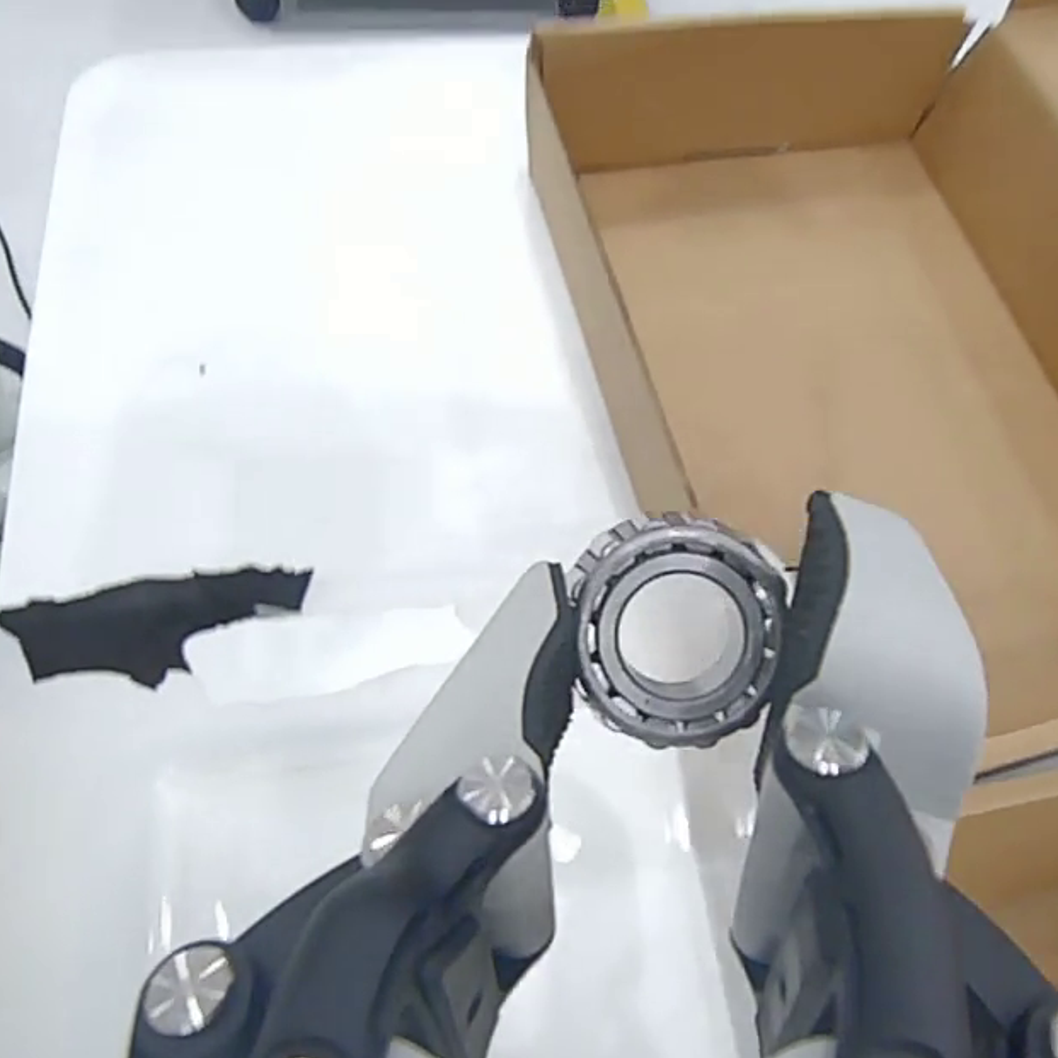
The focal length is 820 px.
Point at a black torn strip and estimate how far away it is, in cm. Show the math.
Location: (154, 622)
Endpoints: (24, 658), (302, 603)
Span in the image = √((302 − 24)² + (658 − 603)²) = 283 px
Real span ≈ 6.5 cm
Distance from the camera = focal length × real span / span in the image = 820 × 6.5 / 283 = 18.8 cm
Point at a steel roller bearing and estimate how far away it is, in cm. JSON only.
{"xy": [675, 649], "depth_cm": 12.6}
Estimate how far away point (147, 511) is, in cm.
29.2
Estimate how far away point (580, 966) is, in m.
0.245
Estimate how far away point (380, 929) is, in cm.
7.3
